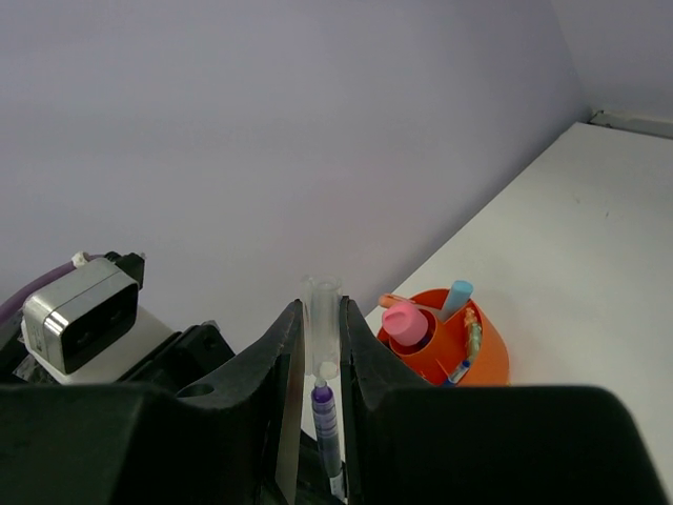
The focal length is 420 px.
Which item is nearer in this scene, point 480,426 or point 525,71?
point 480,426

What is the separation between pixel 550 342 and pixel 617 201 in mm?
223

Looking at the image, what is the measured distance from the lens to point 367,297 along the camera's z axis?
73.6 cm

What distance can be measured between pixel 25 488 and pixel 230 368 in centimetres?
5.8

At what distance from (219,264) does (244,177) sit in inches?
5.53

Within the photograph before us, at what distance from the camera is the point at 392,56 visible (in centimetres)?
57.1

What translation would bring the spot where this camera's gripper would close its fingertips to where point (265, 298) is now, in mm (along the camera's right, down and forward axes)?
(-114, 50, 528)

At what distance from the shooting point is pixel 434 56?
0.587 m

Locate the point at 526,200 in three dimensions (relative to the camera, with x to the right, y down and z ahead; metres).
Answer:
(0.295, -0.087, 0.651)

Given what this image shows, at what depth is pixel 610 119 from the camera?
664 mm

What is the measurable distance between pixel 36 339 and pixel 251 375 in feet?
0.524

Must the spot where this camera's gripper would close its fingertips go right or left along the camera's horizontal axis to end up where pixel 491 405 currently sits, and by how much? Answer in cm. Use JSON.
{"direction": "right", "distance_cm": 1.7}

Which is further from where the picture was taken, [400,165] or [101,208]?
[400,165]

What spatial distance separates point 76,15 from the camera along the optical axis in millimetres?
448

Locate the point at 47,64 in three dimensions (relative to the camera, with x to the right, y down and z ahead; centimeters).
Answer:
(-32.4, -21.3, 45.8)

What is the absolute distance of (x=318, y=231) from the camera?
0.653 meters

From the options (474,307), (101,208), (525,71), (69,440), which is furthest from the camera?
(525,71)

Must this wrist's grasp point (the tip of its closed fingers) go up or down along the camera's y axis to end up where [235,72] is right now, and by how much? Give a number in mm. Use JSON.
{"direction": "up", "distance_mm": 250}

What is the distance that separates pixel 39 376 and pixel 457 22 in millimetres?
621

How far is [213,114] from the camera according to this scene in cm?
53.4

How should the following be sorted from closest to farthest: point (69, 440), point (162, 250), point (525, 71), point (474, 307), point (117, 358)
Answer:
point (69, 440), point (117, 358), point (474, 307), point (162, 250), point (525, 71)

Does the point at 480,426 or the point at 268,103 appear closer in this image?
the point at 480,426

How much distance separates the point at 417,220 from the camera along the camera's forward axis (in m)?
0.698

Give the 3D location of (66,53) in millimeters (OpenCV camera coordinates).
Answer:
(-304, -226, 459)

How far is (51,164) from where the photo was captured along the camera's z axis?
50.0 cm

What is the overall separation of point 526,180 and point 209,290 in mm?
539

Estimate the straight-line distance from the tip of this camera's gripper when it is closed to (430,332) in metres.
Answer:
0.334
